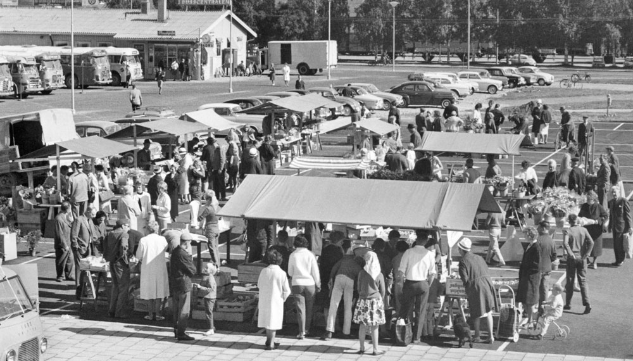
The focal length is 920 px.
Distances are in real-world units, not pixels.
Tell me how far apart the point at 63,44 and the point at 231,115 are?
3681 centimetres

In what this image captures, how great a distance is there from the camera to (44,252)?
19.5m

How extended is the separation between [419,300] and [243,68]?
202ft

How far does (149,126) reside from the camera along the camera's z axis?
2581 cm

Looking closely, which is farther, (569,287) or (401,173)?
(401,173)

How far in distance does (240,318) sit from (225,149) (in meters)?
12.6

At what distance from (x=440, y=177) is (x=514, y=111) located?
1828 centimetres

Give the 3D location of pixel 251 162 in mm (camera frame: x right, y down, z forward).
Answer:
(-1611, -448, 22938)

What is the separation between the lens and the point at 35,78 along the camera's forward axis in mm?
52812

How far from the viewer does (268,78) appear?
7169cm

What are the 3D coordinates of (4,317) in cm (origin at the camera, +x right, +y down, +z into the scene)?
(-391, 171, 1155)

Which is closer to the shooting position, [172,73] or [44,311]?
[44,311]

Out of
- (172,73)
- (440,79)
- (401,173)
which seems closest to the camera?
(401,173)

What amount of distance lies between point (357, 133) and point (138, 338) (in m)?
16.1

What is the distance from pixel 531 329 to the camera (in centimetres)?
1378

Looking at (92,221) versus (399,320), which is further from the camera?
(92,221)

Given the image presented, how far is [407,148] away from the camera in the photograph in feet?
90.0

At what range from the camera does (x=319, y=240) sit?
1720 centimetres

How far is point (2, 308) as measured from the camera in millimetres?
11672

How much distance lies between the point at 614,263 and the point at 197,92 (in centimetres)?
4186

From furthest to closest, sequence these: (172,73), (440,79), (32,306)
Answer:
1. (172,73)
2. (440,79)
3. (32,306)

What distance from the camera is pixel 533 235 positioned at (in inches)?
557

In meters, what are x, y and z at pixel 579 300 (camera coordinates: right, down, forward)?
(4.43, 2.02, 15.55)
